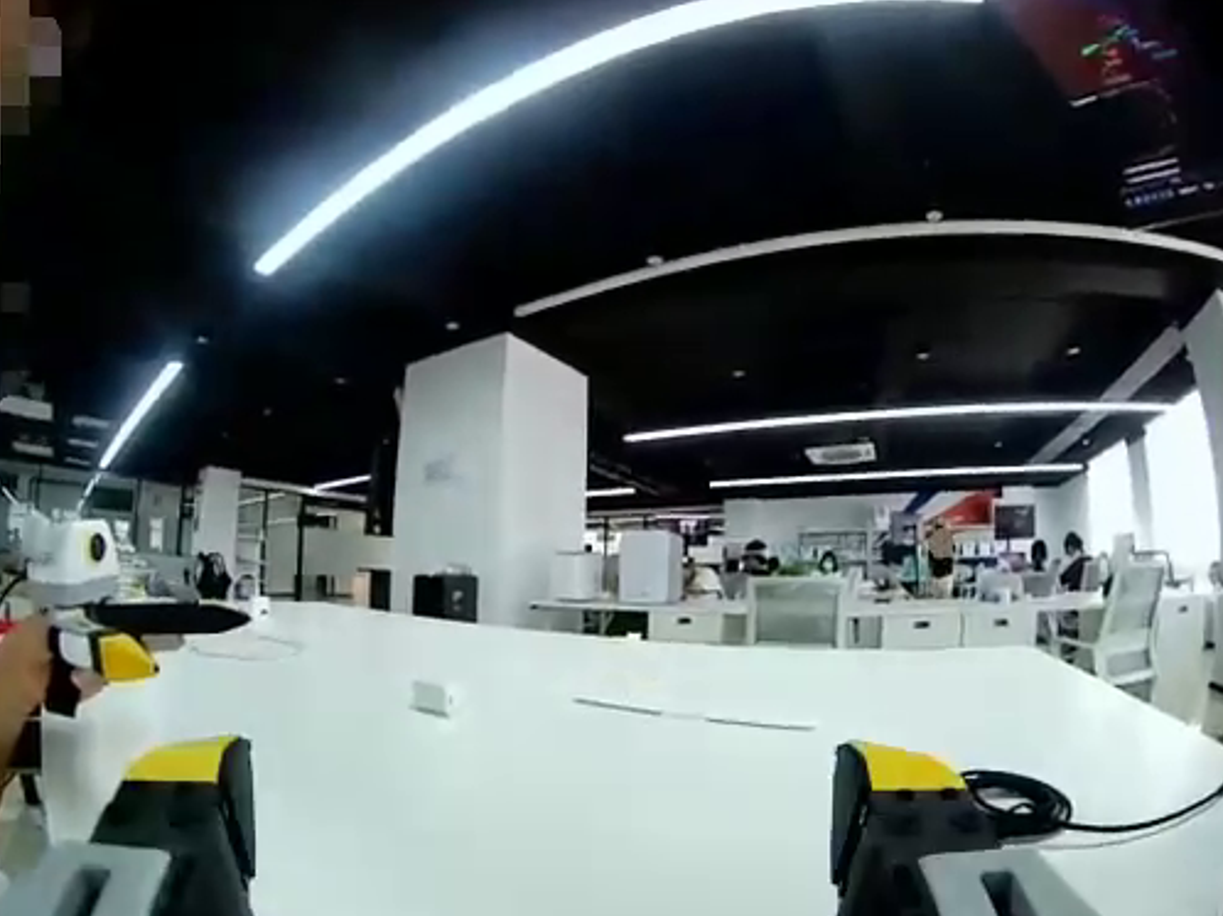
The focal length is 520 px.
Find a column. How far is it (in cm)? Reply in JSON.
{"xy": [494, 428], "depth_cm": 342.4}
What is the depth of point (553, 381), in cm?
387.1
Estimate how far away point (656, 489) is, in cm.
545.5
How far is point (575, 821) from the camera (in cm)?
29.1
